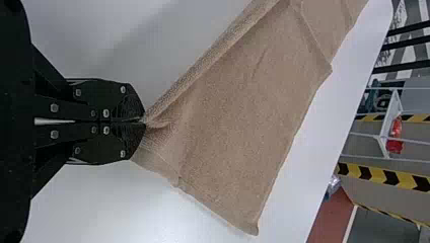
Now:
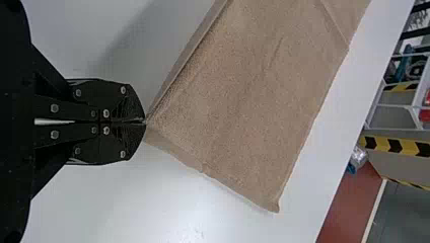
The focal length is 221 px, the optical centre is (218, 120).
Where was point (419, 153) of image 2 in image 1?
[386, 181]
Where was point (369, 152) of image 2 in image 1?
[342, 178]
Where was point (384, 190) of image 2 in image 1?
[355, 217]
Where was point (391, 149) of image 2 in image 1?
[362, 176]
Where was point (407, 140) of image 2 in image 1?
[375, 168]
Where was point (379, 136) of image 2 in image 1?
[351, 163]
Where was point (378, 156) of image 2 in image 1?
[350, 182]
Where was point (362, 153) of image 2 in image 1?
[335, 179]
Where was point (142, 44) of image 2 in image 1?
[115, 55]
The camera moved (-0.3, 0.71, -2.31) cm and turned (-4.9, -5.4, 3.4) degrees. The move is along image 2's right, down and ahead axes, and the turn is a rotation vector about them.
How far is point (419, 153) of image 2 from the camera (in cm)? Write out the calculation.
In image 1: (386, 181)
Lens distortion: small
Corrected for the turn = (386, 181) rotated by (4.9, 5.4, -3.4) degrees = (421, 154)
Parallax in x = 421 - 419 = 2 px, too small to triangulate
Depth: about 174.6 cm
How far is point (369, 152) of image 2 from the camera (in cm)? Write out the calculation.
In image 1: (342, 178)
Lens distortion: small
Corrected for the turn = (342, 178) rotated by (4.9, 5.4, -3.4) degrees = (371, 153)
Parallax in x = 371 - 369 = 2 px, too small to triangulate
Depth: about 212.5 cm
